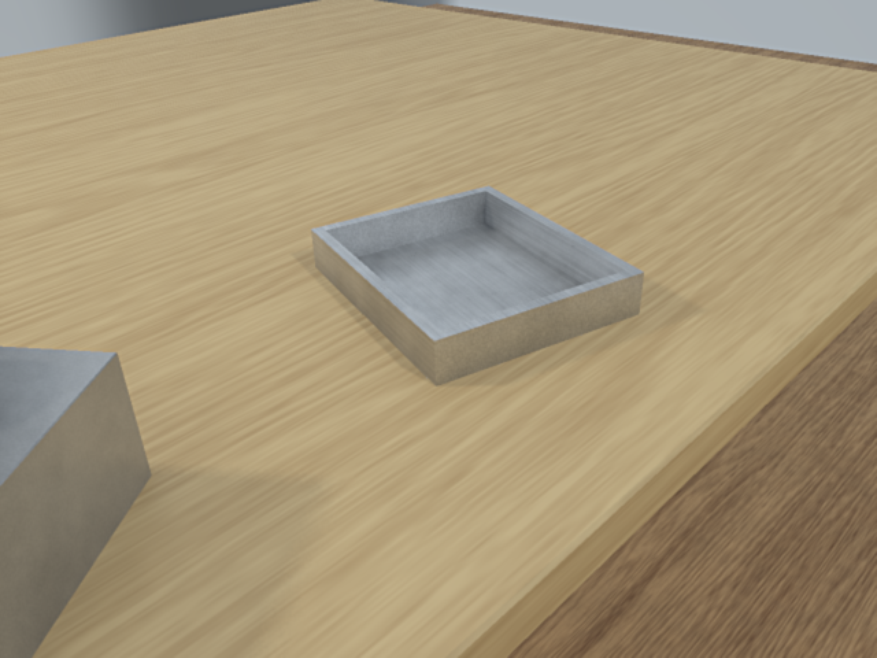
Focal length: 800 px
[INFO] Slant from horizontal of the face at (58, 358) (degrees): 0°
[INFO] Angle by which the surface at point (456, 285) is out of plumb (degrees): 90°
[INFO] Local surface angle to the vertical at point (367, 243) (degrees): 0°
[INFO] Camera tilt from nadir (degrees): 59°
